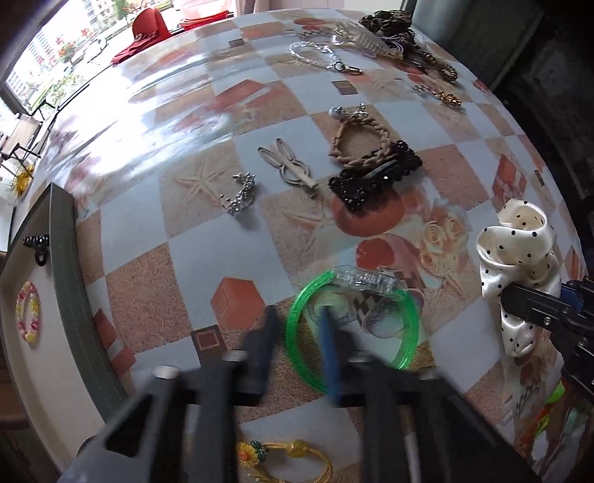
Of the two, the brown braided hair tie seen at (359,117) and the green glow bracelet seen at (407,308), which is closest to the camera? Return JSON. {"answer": "green glow bracelet"}
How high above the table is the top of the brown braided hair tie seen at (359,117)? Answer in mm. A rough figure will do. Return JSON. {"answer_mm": 17}
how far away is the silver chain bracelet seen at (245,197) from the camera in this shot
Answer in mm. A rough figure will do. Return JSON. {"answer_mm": 144}
